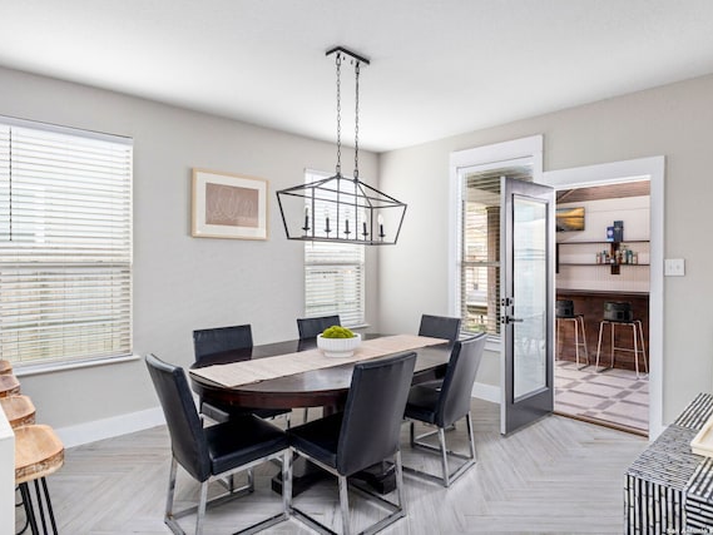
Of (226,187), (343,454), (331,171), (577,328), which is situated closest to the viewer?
(343,454)

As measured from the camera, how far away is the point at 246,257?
14.3 feet

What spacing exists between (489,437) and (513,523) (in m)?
1.15

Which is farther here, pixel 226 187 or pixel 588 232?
pixel 588 232

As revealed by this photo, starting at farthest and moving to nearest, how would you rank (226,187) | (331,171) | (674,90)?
(331,171) → (226,187) → (674,90)

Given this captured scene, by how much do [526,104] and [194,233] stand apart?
2995 mm

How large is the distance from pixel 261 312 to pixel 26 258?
74.0 inches

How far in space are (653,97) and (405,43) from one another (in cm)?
203

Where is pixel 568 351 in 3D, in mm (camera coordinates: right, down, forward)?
(2875, 1138, 6158)

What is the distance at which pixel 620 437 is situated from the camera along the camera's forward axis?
3.47 m

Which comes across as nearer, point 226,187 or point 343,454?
point 343,454

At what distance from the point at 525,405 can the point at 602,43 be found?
266cm

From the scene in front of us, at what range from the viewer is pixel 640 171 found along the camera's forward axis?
342 cm

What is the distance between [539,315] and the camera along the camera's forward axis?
395 cm

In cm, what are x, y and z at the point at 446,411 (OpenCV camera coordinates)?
(55, 87, 277)

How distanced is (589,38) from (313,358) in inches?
98.7

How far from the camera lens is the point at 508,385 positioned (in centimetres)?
355

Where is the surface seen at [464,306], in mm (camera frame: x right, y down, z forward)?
(1127, 405, 4774)

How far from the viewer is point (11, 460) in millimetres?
1166

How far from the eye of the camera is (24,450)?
1.64m

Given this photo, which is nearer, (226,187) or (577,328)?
(226,187)

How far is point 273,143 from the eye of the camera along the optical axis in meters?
4.58

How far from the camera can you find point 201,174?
4043 millimetres
